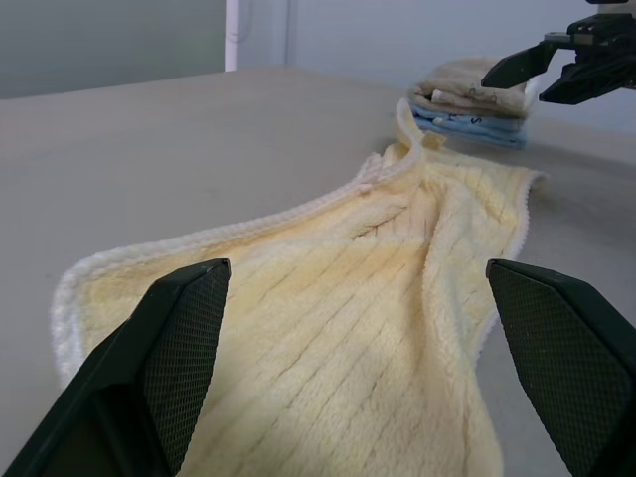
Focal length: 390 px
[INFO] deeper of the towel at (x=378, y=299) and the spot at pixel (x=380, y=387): towel at (x=378, y=299)
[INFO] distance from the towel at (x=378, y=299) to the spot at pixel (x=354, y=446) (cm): 8
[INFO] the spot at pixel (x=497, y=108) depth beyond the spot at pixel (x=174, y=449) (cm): 38
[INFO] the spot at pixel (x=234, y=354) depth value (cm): 17
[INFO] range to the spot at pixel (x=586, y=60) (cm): 30
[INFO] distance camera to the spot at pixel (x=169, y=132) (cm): 41
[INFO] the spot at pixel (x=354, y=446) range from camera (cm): 14
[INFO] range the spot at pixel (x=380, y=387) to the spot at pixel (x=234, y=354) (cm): 6
